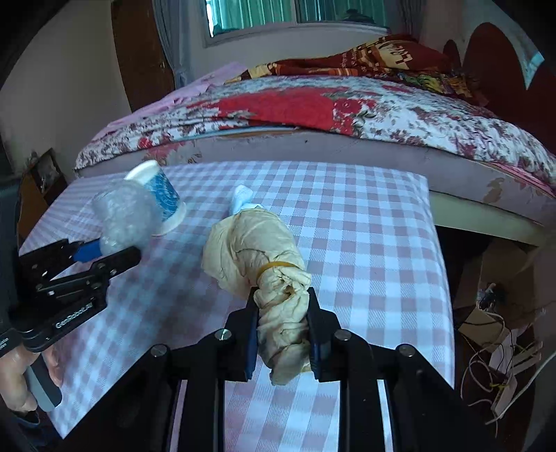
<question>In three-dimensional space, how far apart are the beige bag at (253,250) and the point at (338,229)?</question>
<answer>Approx. 13.1cm</answer>
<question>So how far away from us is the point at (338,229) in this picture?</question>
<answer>Approx. 21.5cm</answer>
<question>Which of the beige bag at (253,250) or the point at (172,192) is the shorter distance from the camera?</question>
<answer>The beige bag at (253,250)</answer>
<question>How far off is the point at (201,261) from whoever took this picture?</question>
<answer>Approx. 21.2cm</answer>
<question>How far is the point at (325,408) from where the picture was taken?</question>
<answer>Approx. 10.8cm</answer>
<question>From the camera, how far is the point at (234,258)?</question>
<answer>Approx. 11.6cm</answer>
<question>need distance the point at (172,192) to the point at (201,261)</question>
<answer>Approx. 10.8cm</answer>
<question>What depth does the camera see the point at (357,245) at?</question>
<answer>Approx. 19.8cm</answer>
